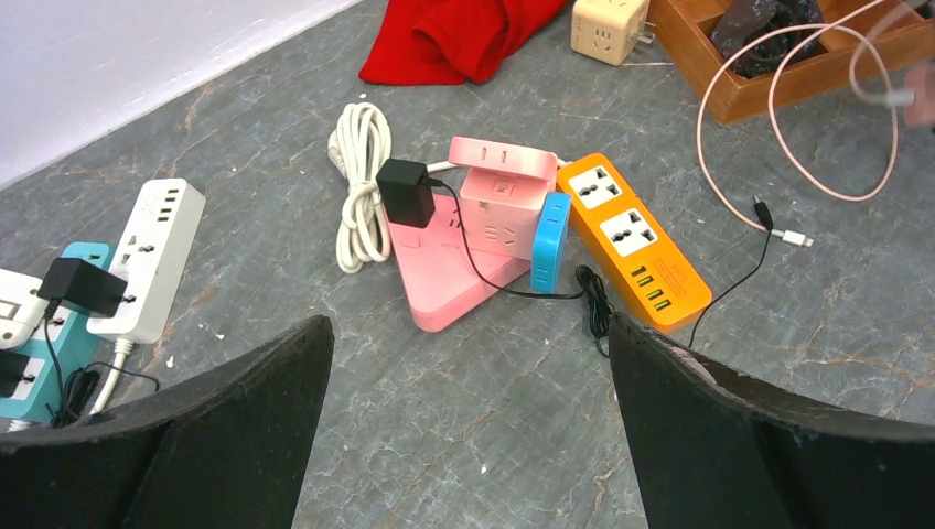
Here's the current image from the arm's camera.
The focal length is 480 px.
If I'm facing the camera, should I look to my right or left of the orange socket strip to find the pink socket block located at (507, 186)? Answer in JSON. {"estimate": "right"}
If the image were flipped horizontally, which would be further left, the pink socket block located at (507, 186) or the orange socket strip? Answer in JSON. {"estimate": "the orange socket strip"}
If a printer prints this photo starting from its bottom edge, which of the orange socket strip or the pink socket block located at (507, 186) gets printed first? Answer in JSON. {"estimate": "the orange socket strip"}
